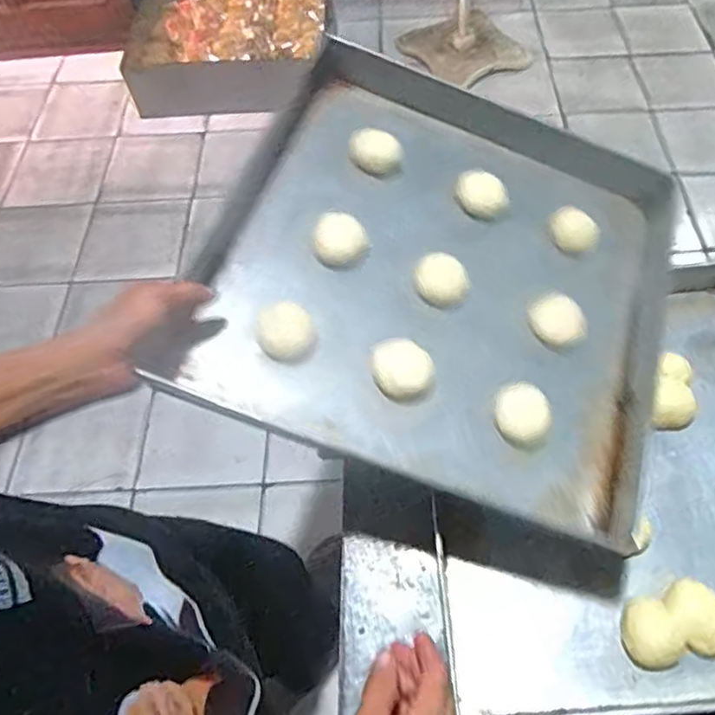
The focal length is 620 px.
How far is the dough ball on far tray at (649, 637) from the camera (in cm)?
59.3
